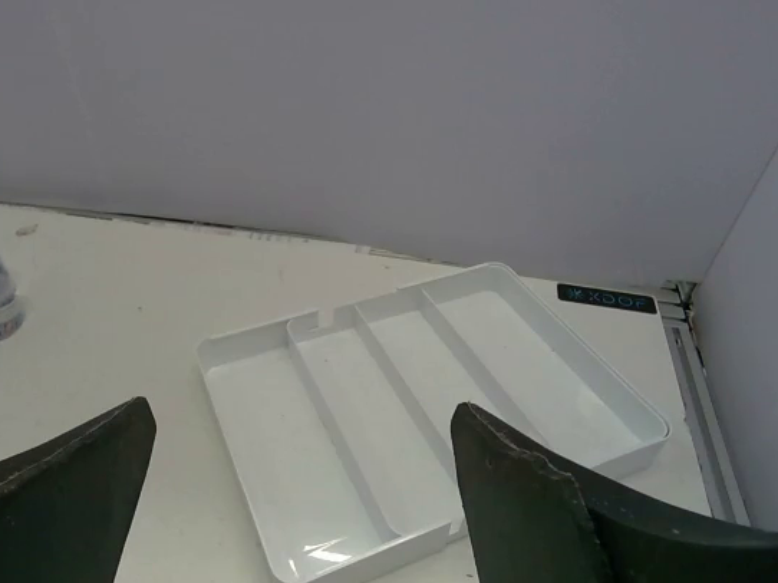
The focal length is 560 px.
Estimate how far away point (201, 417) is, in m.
0.544
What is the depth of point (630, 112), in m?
0.578
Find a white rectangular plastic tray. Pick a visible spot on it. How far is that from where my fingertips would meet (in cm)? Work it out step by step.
Where the fingertips would meet: at (300, 415), depth ≈ 14.9 cm
White rectangular plastic tray: at (335, 409), depth ≈ 54.3 cm
Ahead = object depth − fingertip depth = 54.3 − 14.9 = 39.4 cm
Right of the fingertips ≈ 1.6 cm
Down from the fingertips ≈ 3.8 cm
Total distance = √(ahead² + right² + down²) = √(39.4² + 1.6² + 3.8²) = 39.6 cm
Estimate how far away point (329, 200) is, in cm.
74.3
